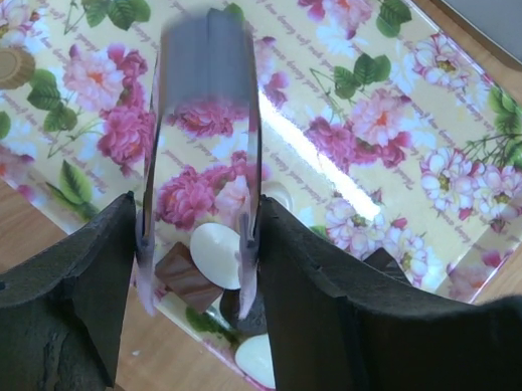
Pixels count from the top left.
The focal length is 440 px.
Question: Gripper needs to go left or right to reach the floral tray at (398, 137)?
Answer: right

Question: How far must I push the gripper forward so the fingertips line up with the floral tray in inches? Number only.
Answer: 3.3

Question: What's the straight-line gap from fingertip to the chocolate at (197, 290) in inches? Number only.
Answer: 3.8

